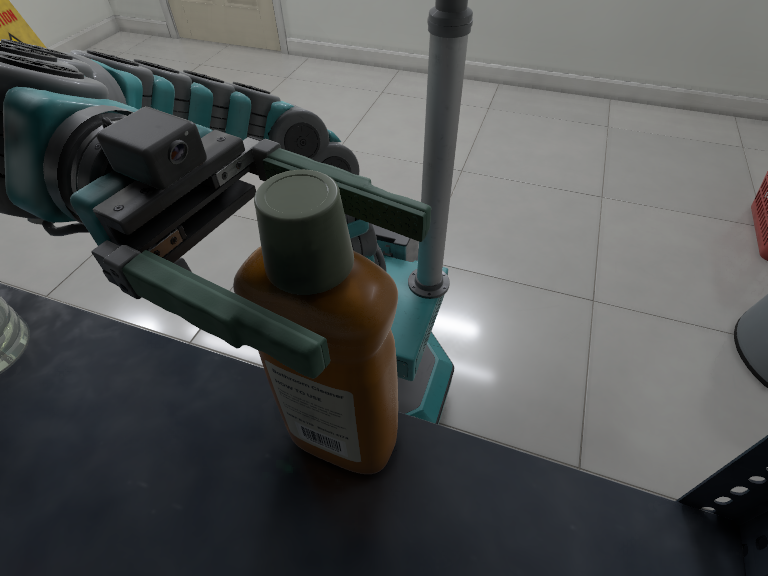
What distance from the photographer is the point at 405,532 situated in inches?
12.88

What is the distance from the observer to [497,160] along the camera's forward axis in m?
2.154

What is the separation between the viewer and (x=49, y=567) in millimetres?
316

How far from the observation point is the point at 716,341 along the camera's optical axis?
146.8cm

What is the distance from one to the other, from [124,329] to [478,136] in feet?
6.987

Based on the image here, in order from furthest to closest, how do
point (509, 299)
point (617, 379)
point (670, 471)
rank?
point (509, 299), point (617, 379), point (670, 471)

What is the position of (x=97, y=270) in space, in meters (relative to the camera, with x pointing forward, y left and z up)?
(1.725, 1.062, 0.065)

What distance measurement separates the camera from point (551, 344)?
57.91 inches

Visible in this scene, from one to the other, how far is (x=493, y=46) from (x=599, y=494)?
268.7 cm

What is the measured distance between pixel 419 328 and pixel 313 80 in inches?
89.73

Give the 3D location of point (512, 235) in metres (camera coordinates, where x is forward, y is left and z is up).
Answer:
(1.812, -0.500, 0.204)

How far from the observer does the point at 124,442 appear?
37.4cm

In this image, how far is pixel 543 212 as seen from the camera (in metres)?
1.901

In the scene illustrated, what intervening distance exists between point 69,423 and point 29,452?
32 millimetres

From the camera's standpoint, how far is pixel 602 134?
90.04 inches

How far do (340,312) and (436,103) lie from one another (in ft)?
1.816

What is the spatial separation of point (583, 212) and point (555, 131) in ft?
2.065

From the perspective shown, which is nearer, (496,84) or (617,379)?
(617,379)

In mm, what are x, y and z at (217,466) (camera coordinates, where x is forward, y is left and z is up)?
(360, 129, -138)

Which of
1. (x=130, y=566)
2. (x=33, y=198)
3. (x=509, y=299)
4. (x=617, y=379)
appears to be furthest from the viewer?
(x=509, y=299)

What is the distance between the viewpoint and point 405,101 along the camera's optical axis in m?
2.547

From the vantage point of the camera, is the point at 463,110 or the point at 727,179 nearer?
the point at 727,179

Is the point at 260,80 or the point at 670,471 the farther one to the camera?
the point at 260,80
